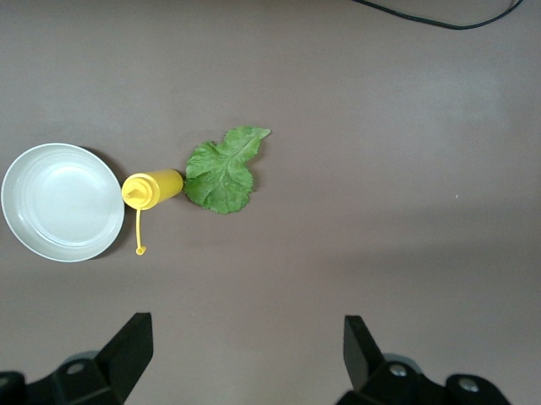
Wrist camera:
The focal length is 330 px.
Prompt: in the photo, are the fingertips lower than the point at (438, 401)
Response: no

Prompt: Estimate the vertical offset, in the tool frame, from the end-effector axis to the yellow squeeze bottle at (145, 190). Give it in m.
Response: up 0.05 m

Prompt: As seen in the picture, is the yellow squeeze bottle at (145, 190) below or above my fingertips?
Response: above

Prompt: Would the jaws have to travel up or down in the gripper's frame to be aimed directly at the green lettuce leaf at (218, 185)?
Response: up

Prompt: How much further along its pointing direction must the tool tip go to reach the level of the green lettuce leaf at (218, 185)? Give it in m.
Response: 0.38 m

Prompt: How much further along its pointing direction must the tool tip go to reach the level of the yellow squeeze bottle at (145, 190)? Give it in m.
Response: 0.25 m

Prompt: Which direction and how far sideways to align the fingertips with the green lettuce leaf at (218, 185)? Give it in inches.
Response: left 3 in

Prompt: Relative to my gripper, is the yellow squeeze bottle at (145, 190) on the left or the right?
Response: left

